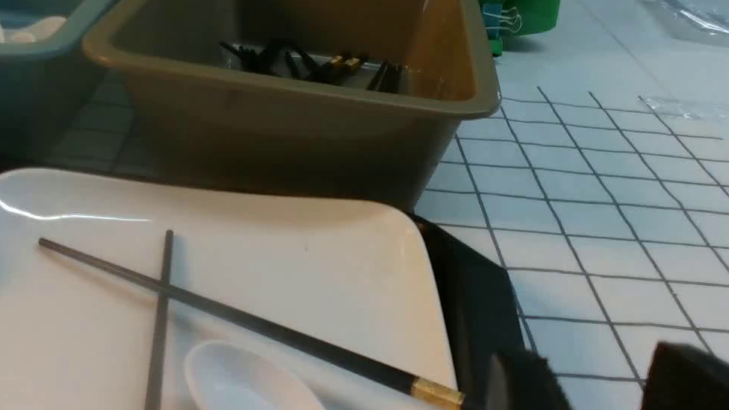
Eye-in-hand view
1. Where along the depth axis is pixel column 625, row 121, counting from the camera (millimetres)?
598 mm, roughly.
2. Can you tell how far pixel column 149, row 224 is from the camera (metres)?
0.365 m or so.
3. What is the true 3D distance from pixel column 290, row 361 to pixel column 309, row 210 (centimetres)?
About 10.6 cm apart.
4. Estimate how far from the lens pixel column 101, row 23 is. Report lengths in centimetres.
Approximately 38.8 cm.
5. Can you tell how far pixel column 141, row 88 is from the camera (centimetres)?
36.6 cm from the camera.
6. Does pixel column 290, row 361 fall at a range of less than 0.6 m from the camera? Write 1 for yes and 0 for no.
1
